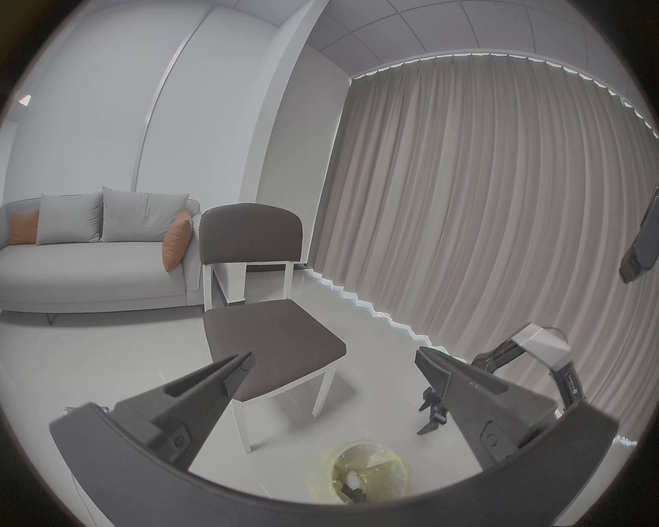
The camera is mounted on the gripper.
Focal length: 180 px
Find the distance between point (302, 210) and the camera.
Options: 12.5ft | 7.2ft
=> 7.2ft
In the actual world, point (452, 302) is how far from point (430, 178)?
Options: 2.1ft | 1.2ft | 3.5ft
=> 3.5ft
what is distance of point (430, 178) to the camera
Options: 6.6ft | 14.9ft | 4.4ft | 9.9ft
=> 4.4ft
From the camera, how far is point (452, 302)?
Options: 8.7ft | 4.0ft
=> 4.0ft
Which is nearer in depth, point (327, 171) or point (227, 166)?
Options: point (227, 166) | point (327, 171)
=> point (227, 166)
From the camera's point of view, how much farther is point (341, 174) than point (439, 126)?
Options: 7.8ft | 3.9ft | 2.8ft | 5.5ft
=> 2.8ft
